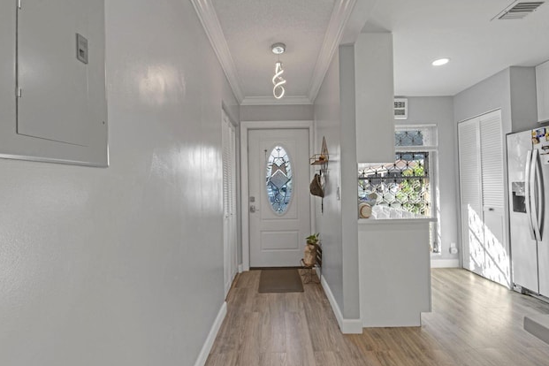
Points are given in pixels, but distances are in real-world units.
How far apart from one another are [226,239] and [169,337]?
2.22m

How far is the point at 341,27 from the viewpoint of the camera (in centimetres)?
251

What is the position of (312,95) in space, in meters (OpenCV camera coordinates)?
(0.51, -1.18, 4.43)

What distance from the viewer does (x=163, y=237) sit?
152 cm

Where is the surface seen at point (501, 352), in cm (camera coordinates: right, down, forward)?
(165, 123, 242)

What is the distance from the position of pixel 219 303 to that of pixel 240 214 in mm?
1910

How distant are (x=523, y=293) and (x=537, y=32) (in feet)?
8.82

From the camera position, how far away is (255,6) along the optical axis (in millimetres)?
2380

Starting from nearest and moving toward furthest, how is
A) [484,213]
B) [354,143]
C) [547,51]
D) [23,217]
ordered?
[23,217] < [354,143] < [547,51] < [484,213]

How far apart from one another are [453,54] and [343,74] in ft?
5.09

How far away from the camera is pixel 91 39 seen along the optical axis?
90 centimetres

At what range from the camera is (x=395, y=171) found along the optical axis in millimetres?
4889

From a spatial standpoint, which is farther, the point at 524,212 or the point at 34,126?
the point at 524,212

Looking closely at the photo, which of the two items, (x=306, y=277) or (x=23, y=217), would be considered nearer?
(x=23, y=217)

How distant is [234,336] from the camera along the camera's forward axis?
2.69m

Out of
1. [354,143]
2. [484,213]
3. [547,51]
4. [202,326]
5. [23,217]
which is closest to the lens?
[23,217]

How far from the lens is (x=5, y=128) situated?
0.61 meters

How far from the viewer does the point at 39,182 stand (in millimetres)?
722

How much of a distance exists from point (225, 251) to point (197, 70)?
7.01ft

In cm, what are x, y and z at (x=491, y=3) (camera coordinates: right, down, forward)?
(165, -136, 251)

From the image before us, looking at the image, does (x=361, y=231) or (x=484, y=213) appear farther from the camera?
(x=484, y=213)

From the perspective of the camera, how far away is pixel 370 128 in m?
2.84

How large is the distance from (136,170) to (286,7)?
1.79m
